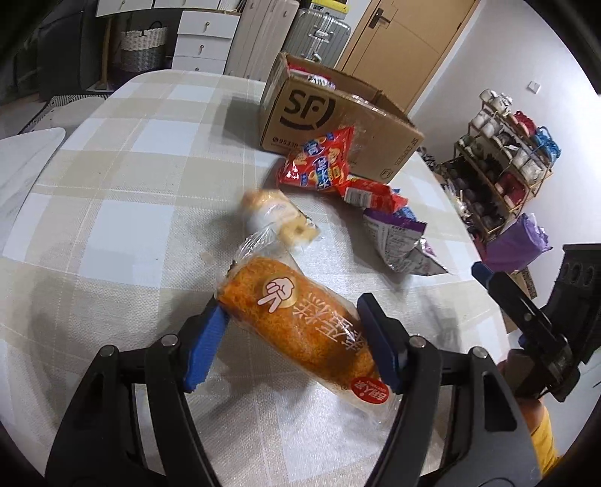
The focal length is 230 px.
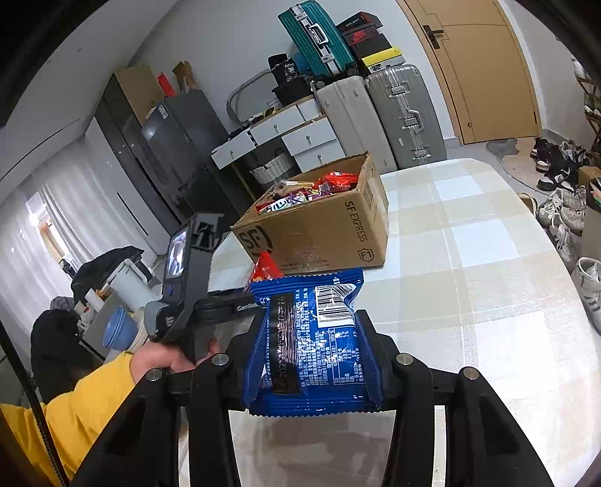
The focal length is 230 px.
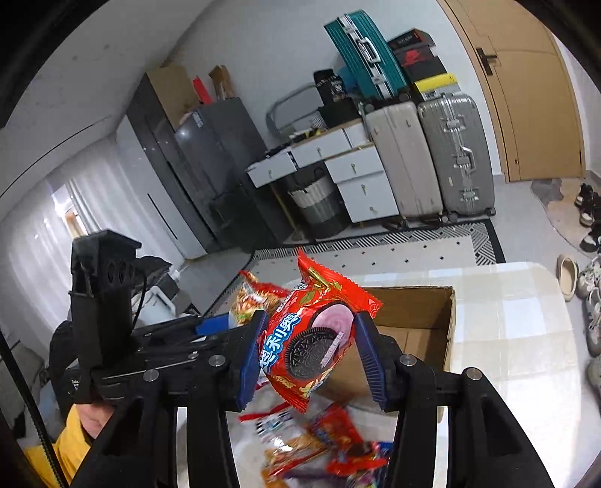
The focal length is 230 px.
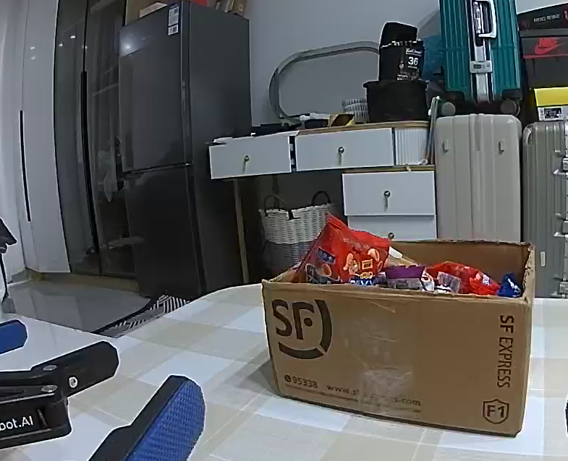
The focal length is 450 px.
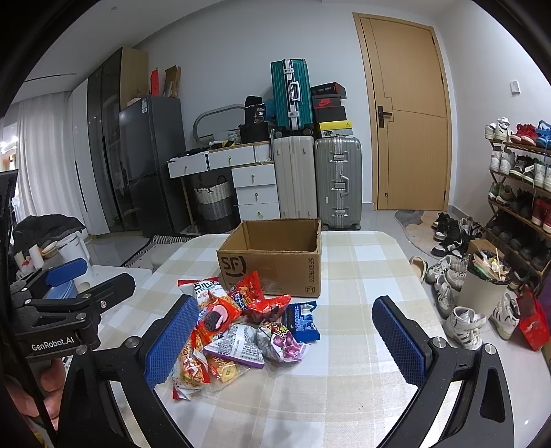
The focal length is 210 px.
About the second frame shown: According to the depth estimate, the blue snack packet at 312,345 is 96 mm from the camera.
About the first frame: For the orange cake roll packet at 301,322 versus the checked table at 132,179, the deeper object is the checked table.
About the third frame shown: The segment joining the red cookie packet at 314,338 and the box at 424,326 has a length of 334 mm.
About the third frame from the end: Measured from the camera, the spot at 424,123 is 1131 mm away.
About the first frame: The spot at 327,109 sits 257 mm from the camera.
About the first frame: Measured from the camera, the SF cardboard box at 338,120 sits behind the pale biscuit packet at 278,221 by 99 mm.
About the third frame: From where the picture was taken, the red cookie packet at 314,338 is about 115 mm away.
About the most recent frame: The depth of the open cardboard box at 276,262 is 410 mm.
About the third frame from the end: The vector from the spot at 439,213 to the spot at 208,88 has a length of 2732 mm.
